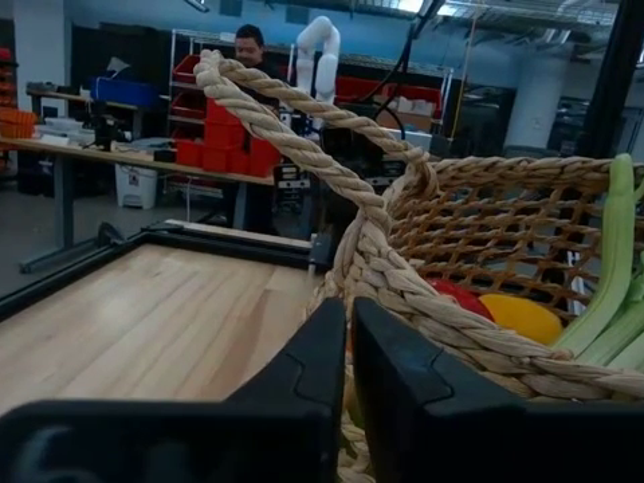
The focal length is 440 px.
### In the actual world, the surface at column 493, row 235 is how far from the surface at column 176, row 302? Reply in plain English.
Straight-line distance, the surface at column 493, row 235 to the surface at column 176, row 302: 409 millimeters.

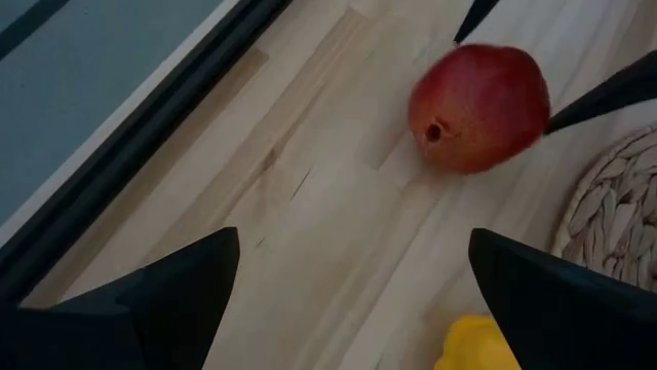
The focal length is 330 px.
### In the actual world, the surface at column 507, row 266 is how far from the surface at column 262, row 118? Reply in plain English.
Straight-line distance, the surface at column 507, row 266 to the surface at column 262, row 118: 191 millimeters.

